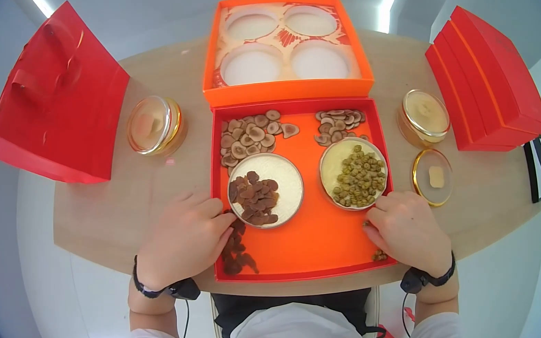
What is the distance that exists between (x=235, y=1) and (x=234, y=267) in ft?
1.781

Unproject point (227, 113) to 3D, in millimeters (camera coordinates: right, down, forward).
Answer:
(-84, -108, 400)

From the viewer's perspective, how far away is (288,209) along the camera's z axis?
31.6 centimetres

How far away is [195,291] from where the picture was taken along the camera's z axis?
0.247m

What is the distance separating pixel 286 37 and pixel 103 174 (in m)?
0.506

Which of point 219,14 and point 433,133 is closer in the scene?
point 433,133

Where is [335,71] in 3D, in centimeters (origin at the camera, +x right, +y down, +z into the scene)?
(12.1, -18.2, 35.7)

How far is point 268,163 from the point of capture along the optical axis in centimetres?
33.6

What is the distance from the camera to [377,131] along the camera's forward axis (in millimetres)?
335

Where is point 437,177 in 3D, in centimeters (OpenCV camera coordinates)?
(32.9, 2.0, 32.5)

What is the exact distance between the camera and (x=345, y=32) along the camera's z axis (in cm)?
36.9

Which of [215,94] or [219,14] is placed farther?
[219,14]

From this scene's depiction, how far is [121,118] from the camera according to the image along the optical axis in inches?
16.69

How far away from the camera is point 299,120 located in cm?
38.4

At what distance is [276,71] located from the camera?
358 millimetres

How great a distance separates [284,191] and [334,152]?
0.100m

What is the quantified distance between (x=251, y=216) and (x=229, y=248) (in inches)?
2.98

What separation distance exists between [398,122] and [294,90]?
0.229 m

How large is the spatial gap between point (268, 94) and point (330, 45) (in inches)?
6.90

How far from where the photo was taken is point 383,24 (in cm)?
84.3
